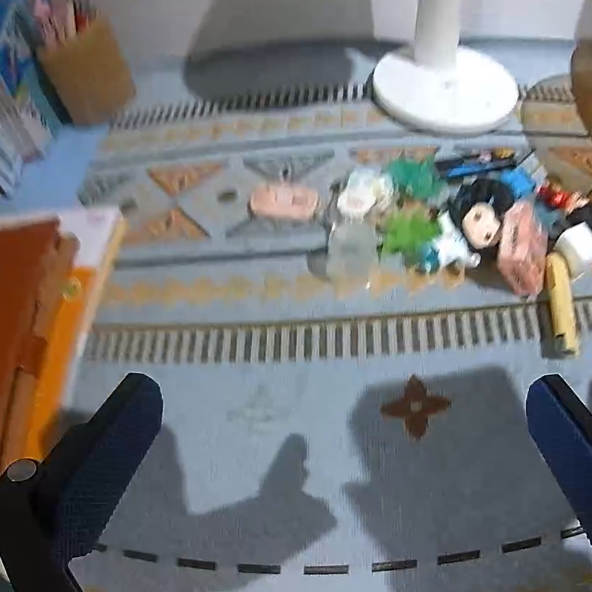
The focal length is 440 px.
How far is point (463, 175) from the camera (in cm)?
37.4
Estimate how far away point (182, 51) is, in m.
0.500
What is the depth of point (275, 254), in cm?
34.3
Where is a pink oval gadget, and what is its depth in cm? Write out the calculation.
Location: (276, 198)
Edges: (250, 197), (317, 202)
Size in the image = sqrt((317 - 250)**2 + (202 - 197)**2) = 67 px
Real size ~ 5.8 cm
Depth = focal length * real size / size in the image = 440 * 5.8 / 67 = 38.1 cm
